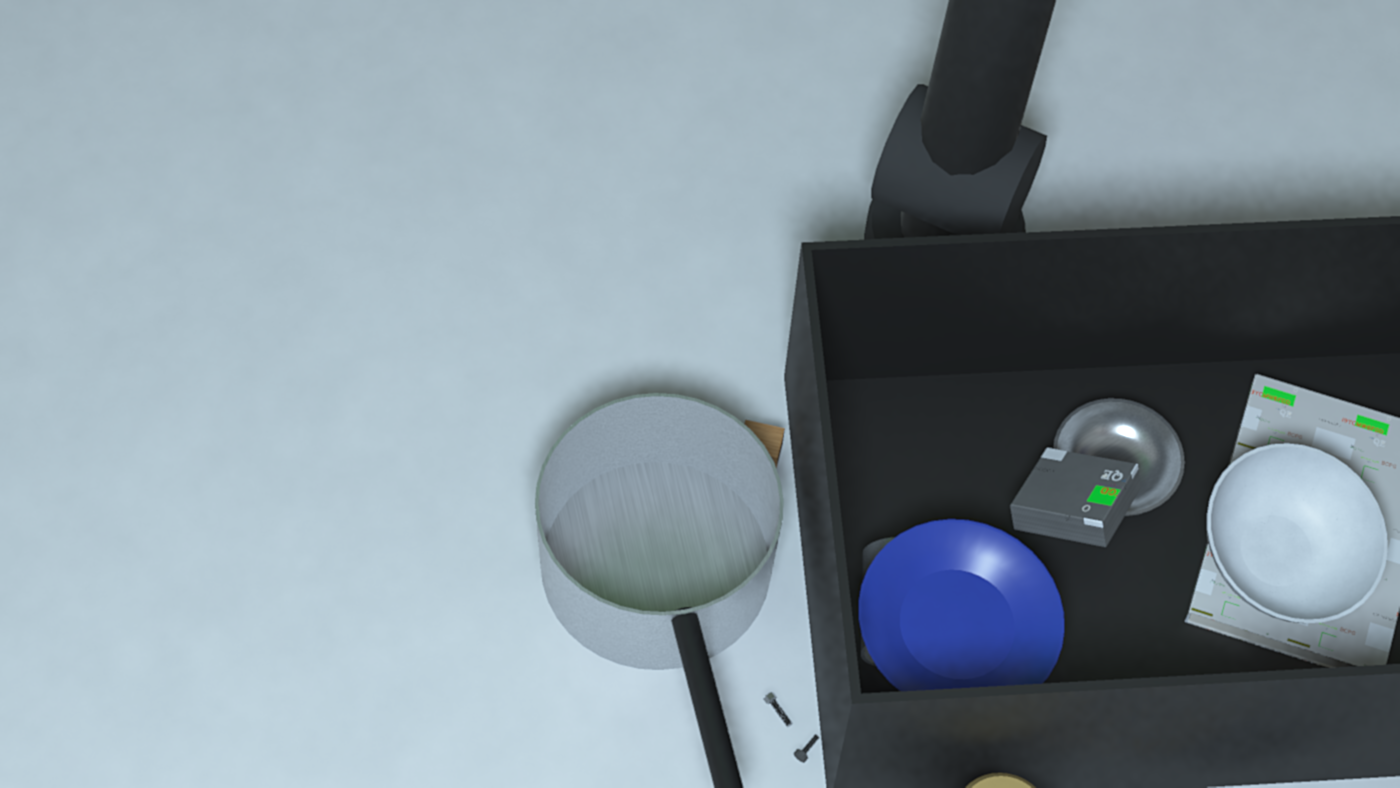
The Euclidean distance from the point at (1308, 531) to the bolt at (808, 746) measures forty-six centimetres.
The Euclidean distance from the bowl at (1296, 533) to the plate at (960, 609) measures thirty-one centimetres.
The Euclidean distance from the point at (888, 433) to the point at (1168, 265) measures twenty-eight centimetres.
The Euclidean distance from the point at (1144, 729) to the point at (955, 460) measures thirty-five centimetres.
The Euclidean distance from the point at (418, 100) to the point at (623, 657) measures fifty-nine centimetres.
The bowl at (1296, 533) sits two hundred thirty-one centimetres from the camera.
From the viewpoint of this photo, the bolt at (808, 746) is two hundred twenty-two centimetres away.
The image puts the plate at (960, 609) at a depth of two hundred twenty-one centimetres.
